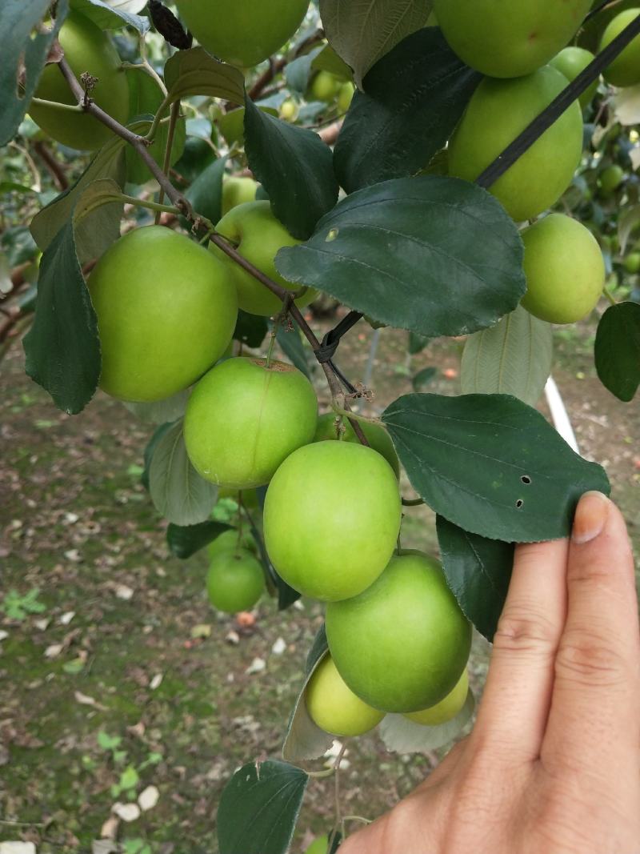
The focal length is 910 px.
**Tell me how long the dark green leaf @ <416, 255> is, end to end. I need it in cm.**
~6.9 centimetres

**Determine whether the unripe green fruit @ <161, 313> is narrower than 3 centimetres. Return a boolean.**
false

**For a 3.4 centimetres opening, is the dark green leaf @ <416, 255> narrow enough? Return a boolean.**
false

**Where along the depth axis is the dark green leaf @ <416, 255>, counting from the camera in cm?**
~26.6 centimetres

